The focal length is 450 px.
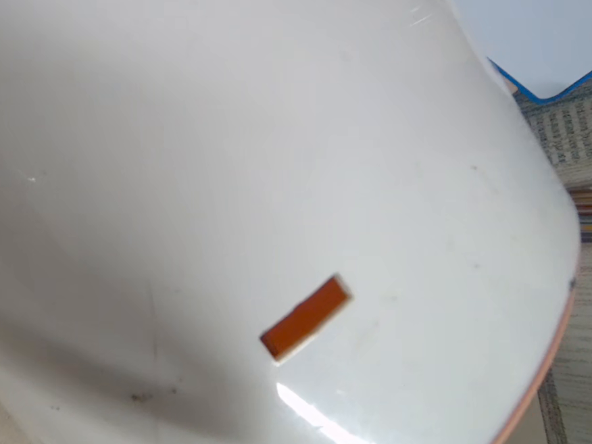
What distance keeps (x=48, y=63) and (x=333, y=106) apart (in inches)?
2.49

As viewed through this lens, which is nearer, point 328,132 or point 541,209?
point 328,132

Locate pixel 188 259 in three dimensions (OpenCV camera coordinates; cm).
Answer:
(-2.3, 0.7, 9.5)

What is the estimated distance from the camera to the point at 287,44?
0.347 ft

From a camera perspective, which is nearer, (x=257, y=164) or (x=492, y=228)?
(x=257, y=164)

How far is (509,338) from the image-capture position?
138mm

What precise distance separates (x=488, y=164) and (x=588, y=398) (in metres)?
0.726

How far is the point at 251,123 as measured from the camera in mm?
101

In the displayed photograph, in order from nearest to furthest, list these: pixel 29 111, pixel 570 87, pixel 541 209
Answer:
pixel 29 111
pixel 541 209
pixel 570 87

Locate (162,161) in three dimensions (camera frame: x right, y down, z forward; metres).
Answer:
(-0.028, -0.012, 0.092)

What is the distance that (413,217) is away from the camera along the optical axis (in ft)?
0.403

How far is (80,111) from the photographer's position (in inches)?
3.26

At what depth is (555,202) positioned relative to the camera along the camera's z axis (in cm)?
16.4

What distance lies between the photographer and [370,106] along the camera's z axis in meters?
0.118

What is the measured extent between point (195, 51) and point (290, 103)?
0.024 metres

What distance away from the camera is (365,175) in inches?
4.57

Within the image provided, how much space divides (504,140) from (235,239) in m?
0.087

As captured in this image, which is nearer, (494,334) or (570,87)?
(494,334)

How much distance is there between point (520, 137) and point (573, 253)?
3.5cm

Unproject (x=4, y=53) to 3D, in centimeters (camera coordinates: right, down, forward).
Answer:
(-5.4, -3.1, 7.5)

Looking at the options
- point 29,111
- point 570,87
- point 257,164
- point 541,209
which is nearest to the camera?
point 29,111

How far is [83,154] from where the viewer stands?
0.084 metres

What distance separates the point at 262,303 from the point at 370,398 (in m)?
0.036
